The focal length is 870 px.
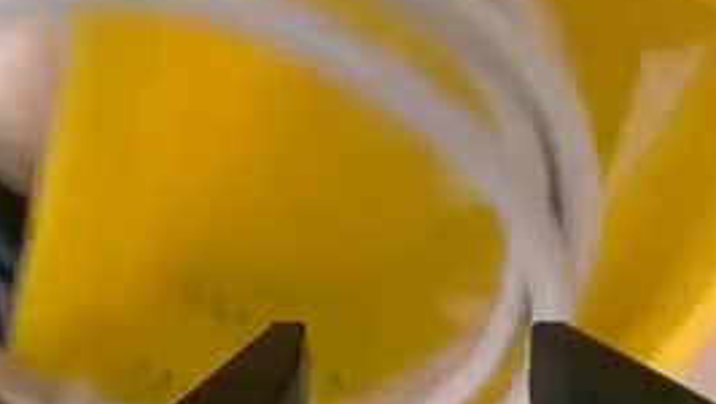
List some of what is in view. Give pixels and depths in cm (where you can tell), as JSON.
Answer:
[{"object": "yellow basket", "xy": [289, 235], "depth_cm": 23.3}, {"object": "white coiled USB cable", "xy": [179, 127]}]

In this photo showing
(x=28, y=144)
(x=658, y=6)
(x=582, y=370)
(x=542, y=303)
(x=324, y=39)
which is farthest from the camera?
(x=28, y=144)

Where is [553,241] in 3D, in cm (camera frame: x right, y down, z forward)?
(3.1, 0.6, 13.8)

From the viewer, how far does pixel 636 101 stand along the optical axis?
0.609 ft

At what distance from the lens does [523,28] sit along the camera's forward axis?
127 millimetres

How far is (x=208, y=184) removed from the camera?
0.765 feet

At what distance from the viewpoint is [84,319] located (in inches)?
8.80

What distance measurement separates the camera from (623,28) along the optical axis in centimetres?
17.9

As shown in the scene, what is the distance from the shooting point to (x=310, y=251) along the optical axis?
233 mm

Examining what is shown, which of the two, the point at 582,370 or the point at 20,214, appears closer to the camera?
the point at 582,370

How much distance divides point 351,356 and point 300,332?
0.14 m

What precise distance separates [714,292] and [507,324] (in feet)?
0.12

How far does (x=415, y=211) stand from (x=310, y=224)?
0.03 metres

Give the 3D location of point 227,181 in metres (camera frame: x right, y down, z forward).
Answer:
(-0.035, -0.005, 0.232)

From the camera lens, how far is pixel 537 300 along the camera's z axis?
0.15 meters

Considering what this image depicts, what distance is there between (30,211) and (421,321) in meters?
0.13

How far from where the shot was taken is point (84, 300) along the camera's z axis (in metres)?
0.22

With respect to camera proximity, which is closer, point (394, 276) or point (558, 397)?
point (558, 397)
